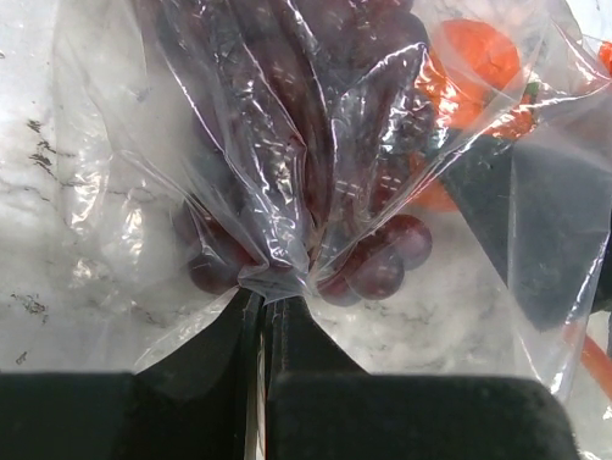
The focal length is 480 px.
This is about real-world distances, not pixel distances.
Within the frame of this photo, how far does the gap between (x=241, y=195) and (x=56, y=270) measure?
0.200 feet

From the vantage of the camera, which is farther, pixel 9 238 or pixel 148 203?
pixel 148 203

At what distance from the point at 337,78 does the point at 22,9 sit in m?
0.093

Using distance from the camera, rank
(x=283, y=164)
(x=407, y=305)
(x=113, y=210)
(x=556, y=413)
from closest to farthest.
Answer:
(x=556, y=413) → (x=283, y=164) → (x=113, y=210) → (x=407, y=305)

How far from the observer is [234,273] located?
151 millimetres

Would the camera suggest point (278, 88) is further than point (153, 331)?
No

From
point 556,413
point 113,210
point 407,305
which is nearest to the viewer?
point 556,413

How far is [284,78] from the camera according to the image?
0.133 meters

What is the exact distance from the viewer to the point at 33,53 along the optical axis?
0.444ft

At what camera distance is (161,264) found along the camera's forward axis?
0.160 m

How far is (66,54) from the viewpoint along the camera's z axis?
0.462 ft

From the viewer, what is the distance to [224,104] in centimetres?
13.3

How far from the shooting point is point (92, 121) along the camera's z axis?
0.477 feet

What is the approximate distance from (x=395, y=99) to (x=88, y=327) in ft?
0.378

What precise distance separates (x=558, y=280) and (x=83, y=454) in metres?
0.170

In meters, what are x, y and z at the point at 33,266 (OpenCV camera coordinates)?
(-0.079, 0.011, 0.136)

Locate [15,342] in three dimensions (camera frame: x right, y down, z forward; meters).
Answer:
(-0.083, 0.032, 0.133)

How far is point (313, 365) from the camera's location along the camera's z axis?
0.080 meters

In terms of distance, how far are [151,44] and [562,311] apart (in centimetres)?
16.2

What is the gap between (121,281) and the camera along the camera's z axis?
0.151 m

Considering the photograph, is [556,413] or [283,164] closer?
[556,413]

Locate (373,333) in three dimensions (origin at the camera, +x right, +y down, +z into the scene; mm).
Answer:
(31, 48, 221)
